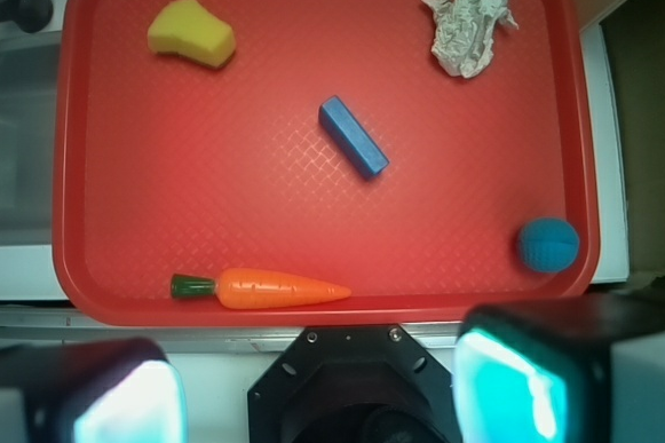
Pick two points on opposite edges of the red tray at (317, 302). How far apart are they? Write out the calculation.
True span ≈ 42.1 cm
Edge pixels: (57, 136), (590, 136)
Span in pixels = 590 - 57 = 533 px
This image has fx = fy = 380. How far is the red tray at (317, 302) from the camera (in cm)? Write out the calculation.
Distance = focal length · true span / span in pixels = 380 · 42.1 / 533 = 30.0 cm
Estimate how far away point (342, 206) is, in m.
0.298
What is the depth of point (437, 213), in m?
0.300
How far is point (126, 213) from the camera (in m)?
0.295
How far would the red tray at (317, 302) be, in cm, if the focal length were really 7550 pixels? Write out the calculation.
Distance = focal length · true span / span in pixels = 7550 · 42.1 / 533 = 596.4 cm
